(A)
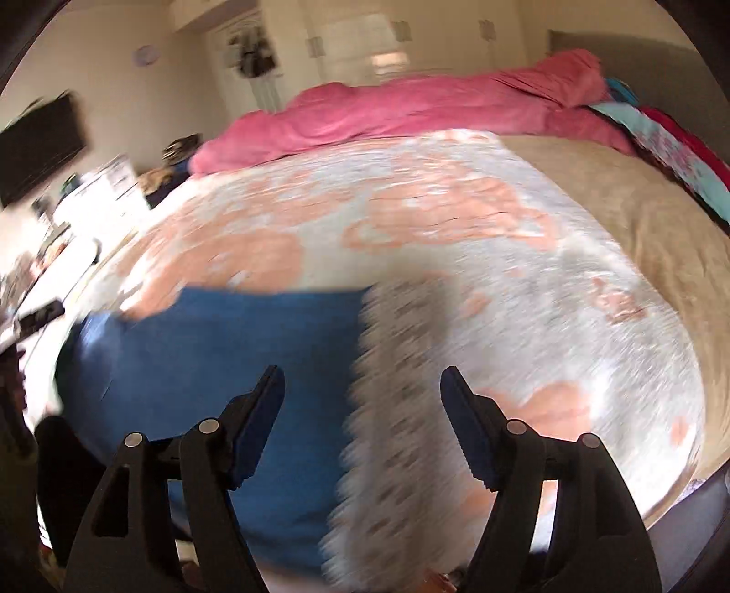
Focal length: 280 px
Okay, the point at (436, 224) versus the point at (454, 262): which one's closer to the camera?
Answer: The point at (454, 262)
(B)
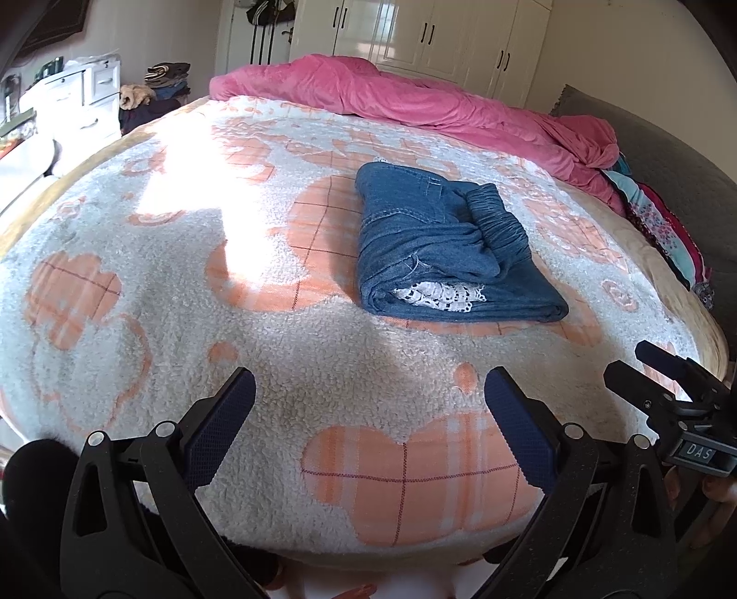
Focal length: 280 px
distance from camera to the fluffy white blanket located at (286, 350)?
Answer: Approx. 157mm
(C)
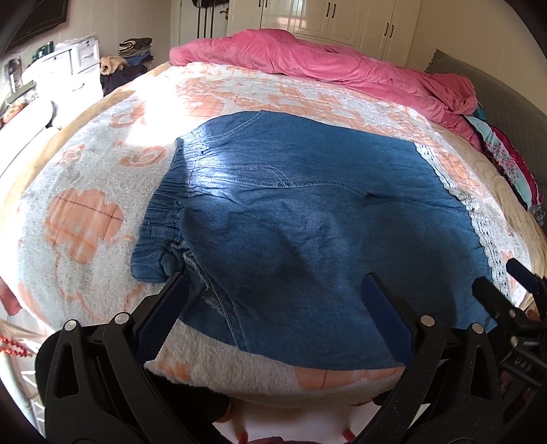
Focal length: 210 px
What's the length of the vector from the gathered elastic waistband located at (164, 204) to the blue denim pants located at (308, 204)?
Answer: Approx. 134mm
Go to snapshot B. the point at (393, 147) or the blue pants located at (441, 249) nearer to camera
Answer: The blue pants located at (441, 249)
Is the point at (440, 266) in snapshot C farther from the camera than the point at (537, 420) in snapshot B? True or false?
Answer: True
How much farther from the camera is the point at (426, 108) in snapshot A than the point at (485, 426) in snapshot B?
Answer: 513mm
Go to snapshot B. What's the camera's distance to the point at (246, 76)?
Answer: Approx. 625mm
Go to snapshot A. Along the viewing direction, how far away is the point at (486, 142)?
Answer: Approx. 525mm
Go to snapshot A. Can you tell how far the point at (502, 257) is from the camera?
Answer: Approx. 244mm
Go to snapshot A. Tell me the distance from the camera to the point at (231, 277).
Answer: Approx. 328mm
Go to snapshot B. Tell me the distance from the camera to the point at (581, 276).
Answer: Approx. 301mm
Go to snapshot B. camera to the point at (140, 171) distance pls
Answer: Approx. 275mm
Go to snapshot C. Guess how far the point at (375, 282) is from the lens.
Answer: Approx. 92mm
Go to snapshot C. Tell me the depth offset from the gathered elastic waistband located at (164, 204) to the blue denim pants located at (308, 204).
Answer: Approx. 33mm
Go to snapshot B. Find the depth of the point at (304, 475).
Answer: Approx. 119mm
